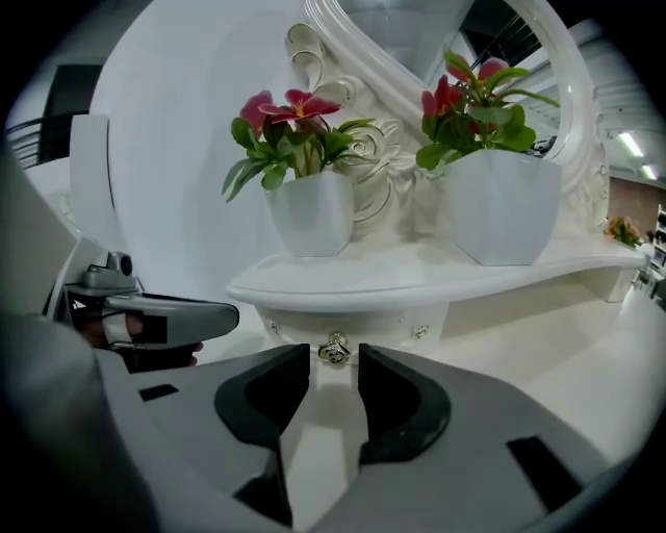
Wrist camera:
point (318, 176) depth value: 10.2 cm
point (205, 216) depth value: 26.8 cm
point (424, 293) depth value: 7.5 cm
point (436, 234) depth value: 15.1 cm
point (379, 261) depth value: 11.5 cm
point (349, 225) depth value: 15.6 cm
